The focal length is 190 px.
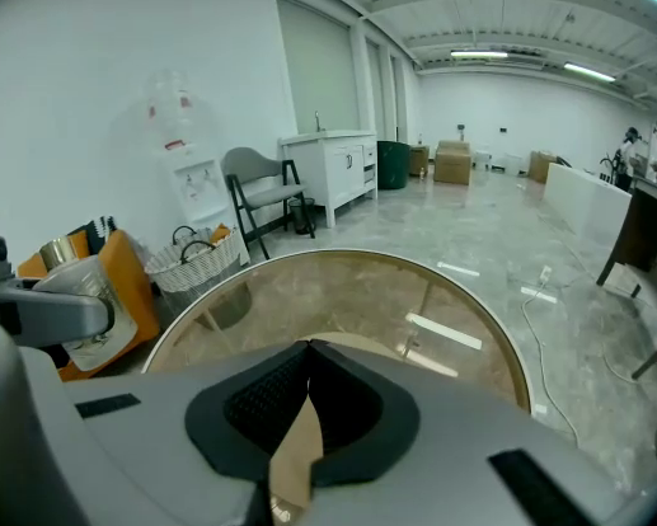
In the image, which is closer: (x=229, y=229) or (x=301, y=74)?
(x=229, y=229)

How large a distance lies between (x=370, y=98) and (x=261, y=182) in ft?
7.758

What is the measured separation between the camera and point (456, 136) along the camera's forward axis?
3.806m

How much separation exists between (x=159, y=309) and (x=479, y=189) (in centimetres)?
393.3

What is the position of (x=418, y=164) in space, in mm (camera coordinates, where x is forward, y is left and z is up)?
(2979, -1613, 1690)

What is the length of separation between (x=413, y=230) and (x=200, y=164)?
1.577m

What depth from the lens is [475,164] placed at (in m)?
3.955

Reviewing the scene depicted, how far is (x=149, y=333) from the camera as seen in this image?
64.3cm

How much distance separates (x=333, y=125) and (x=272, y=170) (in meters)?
1.388

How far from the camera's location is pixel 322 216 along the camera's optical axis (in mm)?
1929

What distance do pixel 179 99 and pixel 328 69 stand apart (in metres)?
2.085

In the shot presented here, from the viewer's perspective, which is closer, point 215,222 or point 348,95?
point 215,222

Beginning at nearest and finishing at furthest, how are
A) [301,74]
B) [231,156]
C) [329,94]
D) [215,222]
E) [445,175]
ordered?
[215,222], [231,156], [301,74], [329,94], [445,175]

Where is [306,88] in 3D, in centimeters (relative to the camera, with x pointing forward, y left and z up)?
(160.7, 20.7, 189.9)

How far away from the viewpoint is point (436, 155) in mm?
2645

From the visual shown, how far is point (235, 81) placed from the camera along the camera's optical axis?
977 millimetres

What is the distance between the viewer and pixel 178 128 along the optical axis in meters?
0.708

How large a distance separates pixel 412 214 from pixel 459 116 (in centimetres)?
423.4

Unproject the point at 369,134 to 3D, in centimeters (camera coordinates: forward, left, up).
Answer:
(171.5, -43.9, 131.3)

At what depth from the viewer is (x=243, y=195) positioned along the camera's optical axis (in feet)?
3.459

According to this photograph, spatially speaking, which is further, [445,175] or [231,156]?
[445,175]

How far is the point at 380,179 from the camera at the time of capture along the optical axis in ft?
8.227

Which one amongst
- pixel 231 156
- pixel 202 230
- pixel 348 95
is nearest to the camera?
pixel 202 230
